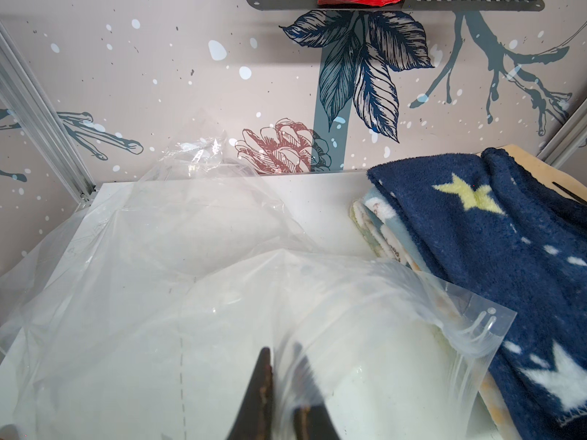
Advance the TCP 30 cm along its approach direction: would it remain short of the navy blanket at x=514, y=242? Return a boolean.
false
Is it a move to the right to line the TCP up with the navy blanket at x=514, y=242? Return a boolean.
true
